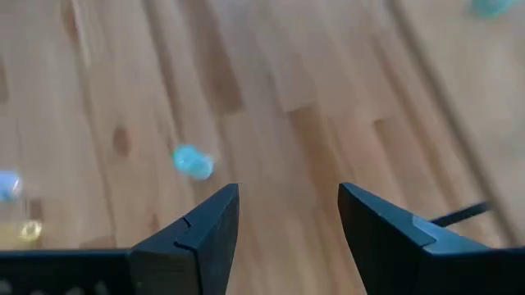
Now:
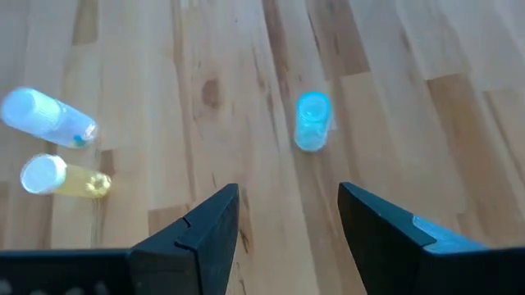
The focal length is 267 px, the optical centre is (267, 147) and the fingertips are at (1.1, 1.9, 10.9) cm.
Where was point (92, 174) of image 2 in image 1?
[23, 223]
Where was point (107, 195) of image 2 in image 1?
[40, 237]
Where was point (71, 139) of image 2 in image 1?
[2, 196]
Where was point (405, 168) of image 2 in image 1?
[273, 181]
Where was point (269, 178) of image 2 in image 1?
[173, 205]
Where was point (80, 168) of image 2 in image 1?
[11, 220]
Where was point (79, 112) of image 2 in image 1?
[2, 174]
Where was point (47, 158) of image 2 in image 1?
out of view
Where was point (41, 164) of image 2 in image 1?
out of view
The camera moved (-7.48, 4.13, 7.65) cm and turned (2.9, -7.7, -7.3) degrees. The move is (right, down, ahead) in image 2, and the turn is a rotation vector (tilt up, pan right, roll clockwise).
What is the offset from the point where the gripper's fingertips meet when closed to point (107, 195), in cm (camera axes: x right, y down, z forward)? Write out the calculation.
Same point in image 1: (40, 237)
Lens distortion: small, but the point shifts too little to triangulate reliably
Estimated depth ~ 23.8 cm
Right of the camera ~ -14.5 cm
Down from the camera ~ 4.3 cm
From the fingertips = (right, down, depth) - fingertips = (-14.5, 4.3, 23.8) - (1.1, 1.9, 10.9) = (-15.6, 2.4, 12.9) cm
Would closing now pinch that exact spot? no
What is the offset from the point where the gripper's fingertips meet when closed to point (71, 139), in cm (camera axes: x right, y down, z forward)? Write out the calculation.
Same point in image 1: (2, 196)
Lens distortion: small
With the camera's turn undone = (2, 196) rotated by (-2.9, 7.7, 7.3) degrees = (59, 175)
Shift in y = 175 - 139 = 36 px
Pixels from centre = 175 - 147 = 28 px
Depth = (focal length * move down - pixels from centre * move ahead) / shift = (267 * 4.13 - 28 * 7.65) / 36 = (1102.71 - 214.2) / 36 = 888.51 / 36 = 24.7 cm
Right of the camera ~ -18.4 cm
Down from the camera ~ -0.7 cm
From the fingertips = (right, down, depth) - fingertips = (-18.4, -0.7, 24.7) - (1.1, 1.9, 10.9) = (-19.5, -2.6, 13.8) cm
Would closing now pinch that exact spot? no
